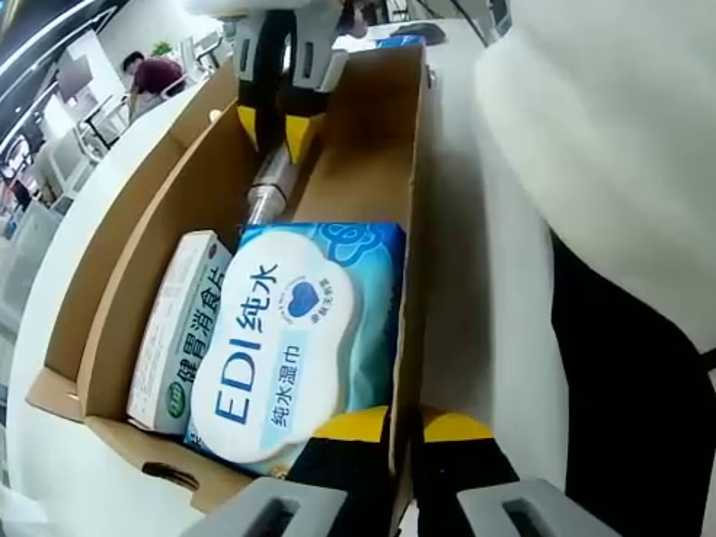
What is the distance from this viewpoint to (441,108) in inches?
11.40

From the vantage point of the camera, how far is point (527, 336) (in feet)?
0.508

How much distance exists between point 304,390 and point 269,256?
6.9 cm

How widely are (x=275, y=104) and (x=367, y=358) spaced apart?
21.2 centimetres

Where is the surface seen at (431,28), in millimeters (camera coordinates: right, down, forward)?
(108, -408, 395)

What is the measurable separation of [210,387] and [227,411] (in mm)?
15

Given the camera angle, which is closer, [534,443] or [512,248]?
[534,443]

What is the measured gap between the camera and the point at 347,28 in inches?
6.48

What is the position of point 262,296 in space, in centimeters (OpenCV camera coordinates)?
(-4.5, 1.3, 13.9)

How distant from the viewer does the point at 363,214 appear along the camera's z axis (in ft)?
0.747

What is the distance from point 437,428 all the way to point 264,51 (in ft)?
0.811

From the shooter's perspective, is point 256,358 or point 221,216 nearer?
point 256,358

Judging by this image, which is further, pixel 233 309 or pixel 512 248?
pixel 512 248

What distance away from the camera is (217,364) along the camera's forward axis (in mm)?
127

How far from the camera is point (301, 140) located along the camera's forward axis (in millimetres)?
215

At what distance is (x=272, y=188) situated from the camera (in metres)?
0.234

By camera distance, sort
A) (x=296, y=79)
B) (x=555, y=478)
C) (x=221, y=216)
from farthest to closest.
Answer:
(x=221, y=216) > (x=296, y=79) > (x=555, y=478)

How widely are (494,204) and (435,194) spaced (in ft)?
0.149

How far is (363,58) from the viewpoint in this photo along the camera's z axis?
210 mm

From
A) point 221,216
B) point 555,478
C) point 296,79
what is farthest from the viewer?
point 221,216

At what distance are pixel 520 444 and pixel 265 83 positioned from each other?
0.958 ft

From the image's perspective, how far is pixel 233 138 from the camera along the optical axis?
0.220 meters

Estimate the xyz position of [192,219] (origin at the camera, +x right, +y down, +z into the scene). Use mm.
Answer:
(-113, -33, 187)
